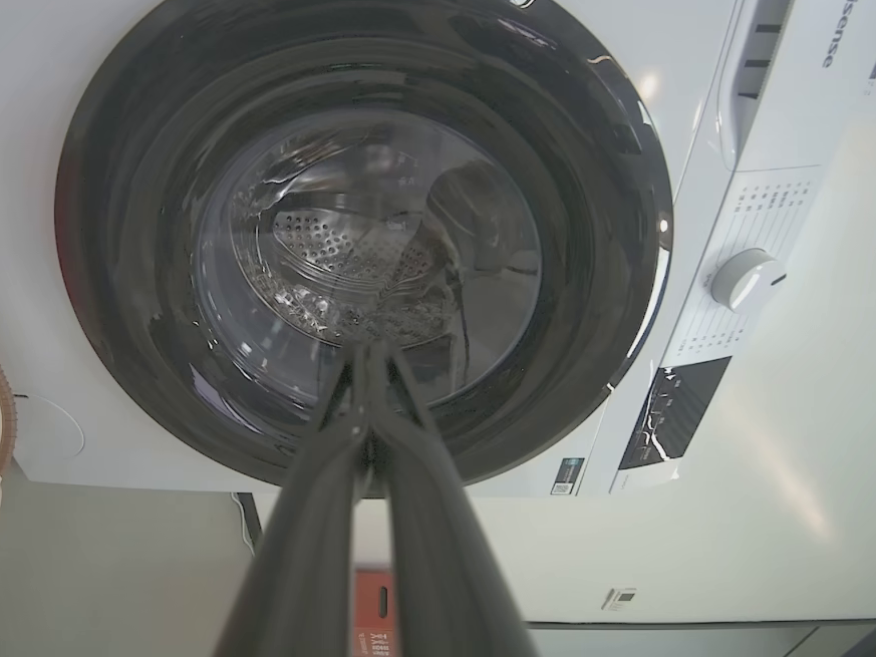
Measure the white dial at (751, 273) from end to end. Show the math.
True span ≈ 5.7 cm
Edge pixels: (725, 306), (768, 253)
Span in the image = √((768 - 725)² + (306 - 253)²) = 68 px
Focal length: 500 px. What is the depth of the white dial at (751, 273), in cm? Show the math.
Distance from the camera = focal length × true span / span in the image = 500 × 5.7 / 68 = 41.9 cm
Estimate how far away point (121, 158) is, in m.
0.370
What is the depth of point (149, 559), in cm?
100.7
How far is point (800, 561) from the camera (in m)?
0.823
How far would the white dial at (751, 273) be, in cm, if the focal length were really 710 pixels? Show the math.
Distance from the camera = focal length × true span / span in the image = 710 × 5.7 / 68 = 59.5 cm
